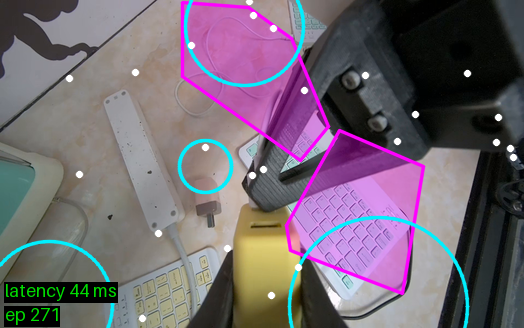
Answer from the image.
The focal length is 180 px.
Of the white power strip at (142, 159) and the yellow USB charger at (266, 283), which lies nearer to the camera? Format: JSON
{"result": "yellow USB charger"}

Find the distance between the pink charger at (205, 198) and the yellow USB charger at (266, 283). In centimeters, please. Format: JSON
{"result_cm": 19.5}

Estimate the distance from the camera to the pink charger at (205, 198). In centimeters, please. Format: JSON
{"result_cm": 24.2}

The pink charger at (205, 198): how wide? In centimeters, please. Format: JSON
{"result_cm": 3.2}

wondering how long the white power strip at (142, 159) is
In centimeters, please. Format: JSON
{"result_cm": 22.5}

